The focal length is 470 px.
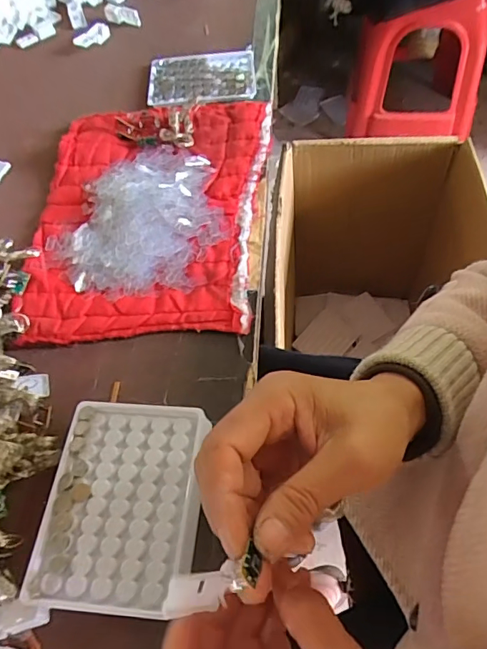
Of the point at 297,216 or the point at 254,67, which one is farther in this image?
the point at 297,216

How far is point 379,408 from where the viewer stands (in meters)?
0.229

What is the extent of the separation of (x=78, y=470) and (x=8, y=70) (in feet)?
2.005

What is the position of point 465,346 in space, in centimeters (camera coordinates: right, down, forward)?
(13.9, 1.4, 28.6)

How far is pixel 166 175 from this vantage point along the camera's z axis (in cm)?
49.3

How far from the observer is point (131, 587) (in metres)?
0.282

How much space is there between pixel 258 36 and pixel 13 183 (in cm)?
39.7

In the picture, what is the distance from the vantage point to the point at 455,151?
0.828 meters

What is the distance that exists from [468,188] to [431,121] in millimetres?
634

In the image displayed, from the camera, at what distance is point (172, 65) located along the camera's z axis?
614 mm

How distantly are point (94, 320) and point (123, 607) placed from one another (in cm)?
22.9

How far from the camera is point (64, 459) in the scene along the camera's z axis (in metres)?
0.324

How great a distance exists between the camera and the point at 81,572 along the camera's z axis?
0.288 meters

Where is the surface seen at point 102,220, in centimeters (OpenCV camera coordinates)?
(-13.6, -10.1, 46.2)

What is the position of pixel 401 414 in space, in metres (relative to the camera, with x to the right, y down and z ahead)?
(0.080, 0.045, 0.231)

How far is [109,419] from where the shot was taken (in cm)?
34.1

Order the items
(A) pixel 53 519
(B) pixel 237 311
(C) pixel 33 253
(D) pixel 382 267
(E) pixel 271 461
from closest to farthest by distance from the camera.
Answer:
(E) pixel 271 461 < (A) pixel 53 519 < (B) pixel 237 311 < (C) pixel 33 253 < (D) pixel 382 267

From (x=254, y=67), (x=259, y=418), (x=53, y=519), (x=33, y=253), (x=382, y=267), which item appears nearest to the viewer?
(x=259, y=418)

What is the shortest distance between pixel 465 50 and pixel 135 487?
56.04 inches

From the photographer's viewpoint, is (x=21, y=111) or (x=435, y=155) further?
(x=435, y=155)

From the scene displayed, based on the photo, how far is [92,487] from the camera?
0.315m

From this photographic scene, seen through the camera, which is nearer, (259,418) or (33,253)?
(259,418)

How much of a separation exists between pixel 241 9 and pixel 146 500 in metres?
0.822
